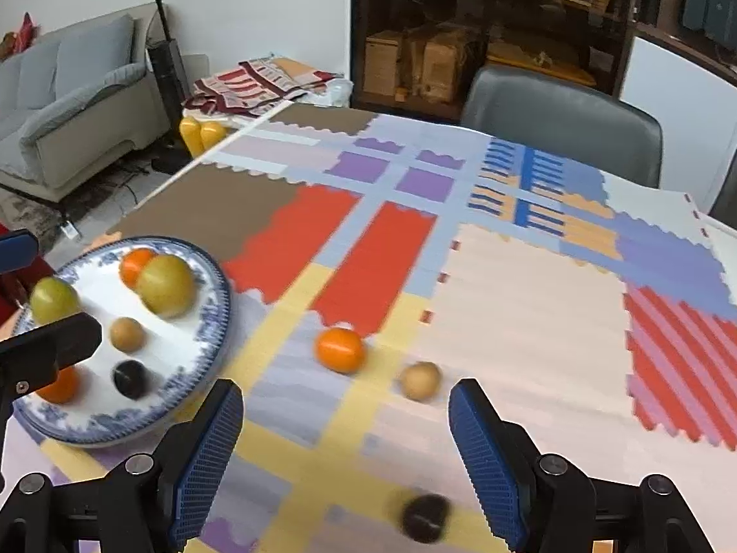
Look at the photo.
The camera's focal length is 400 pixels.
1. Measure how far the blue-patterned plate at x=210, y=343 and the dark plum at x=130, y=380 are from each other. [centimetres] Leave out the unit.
6.6
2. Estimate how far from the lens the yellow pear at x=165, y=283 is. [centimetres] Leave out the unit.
28.0
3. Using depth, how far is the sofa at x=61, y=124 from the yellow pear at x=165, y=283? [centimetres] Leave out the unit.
165.7
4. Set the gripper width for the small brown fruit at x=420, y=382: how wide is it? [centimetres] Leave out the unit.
2.9
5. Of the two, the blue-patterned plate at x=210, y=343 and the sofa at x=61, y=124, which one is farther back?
sofa
